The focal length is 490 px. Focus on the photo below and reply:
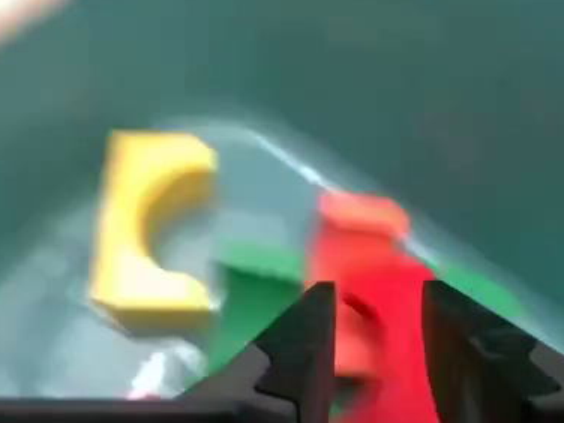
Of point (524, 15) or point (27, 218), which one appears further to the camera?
point (27, 218)

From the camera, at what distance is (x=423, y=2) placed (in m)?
0.140

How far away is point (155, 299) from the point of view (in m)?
0.157

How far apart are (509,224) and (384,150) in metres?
0.054

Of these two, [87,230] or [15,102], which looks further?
[87,230]

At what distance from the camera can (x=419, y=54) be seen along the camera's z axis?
15.3cm

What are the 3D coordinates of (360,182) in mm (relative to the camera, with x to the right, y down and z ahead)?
(34, -13, 207)

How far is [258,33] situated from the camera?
183 millimetres

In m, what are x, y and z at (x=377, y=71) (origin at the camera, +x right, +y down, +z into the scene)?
(0.033, -0.049, 0.167)

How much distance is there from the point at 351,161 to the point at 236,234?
0.185 feet

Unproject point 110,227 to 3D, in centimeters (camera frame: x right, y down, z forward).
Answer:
(-5.5, 0.5, 16.5)

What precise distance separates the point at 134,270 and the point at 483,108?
12.3cm

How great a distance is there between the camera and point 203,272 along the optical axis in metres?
0.191

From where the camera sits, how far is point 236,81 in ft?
0.657

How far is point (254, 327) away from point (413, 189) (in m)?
0.082

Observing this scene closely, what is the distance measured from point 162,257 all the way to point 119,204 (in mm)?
32

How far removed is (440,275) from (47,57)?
15.4 centimetres

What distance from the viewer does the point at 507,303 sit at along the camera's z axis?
17.0cm

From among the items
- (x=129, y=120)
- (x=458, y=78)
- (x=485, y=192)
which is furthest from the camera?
(x=129, y=120)

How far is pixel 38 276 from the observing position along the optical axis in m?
0.184

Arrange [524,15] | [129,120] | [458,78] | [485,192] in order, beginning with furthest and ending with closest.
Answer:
[129,120] > [485,192] > [458,78] > [524,15]

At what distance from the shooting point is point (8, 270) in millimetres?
177

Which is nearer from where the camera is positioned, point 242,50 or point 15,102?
point 15,102
